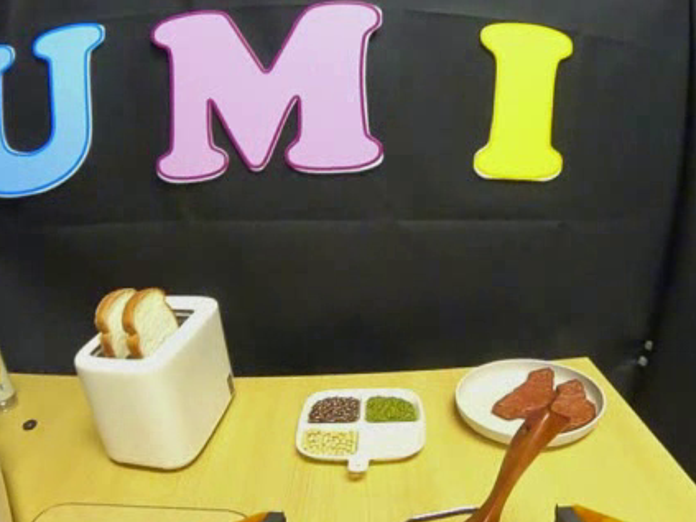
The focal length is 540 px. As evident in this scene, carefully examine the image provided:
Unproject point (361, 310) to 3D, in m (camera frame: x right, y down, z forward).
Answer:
(0.021, 0.092, 0.865)

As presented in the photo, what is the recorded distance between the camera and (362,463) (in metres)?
0.530

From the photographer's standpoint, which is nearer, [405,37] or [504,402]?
[504,402]

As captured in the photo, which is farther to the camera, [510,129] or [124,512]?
[510,129]

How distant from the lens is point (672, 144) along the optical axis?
0.824m

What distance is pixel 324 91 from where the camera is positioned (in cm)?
76.5

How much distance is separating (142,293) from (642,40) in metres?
0.924

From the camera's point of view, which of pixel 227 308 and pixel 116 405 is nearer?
pixel 116 405

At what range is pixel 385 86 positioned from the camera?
770 millimetres

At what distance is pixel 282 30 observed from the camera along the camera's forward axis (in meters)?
0.734

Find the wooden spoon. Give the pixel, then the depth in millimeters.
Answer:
[497, 496], 330 millimeters

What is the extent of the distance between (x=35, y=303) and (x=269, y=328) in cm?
42.9

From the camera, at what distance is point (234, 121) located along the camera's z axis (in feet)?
2.519

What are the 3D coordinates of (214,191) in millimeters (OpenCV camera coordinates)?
(-208, -121, 795)

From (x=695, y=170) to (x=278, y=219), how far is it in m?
0.752

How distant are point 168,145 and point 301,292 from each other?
0.340 m

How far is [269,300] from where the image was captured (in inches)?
33.42

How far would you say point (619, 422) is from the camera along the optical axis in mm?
570
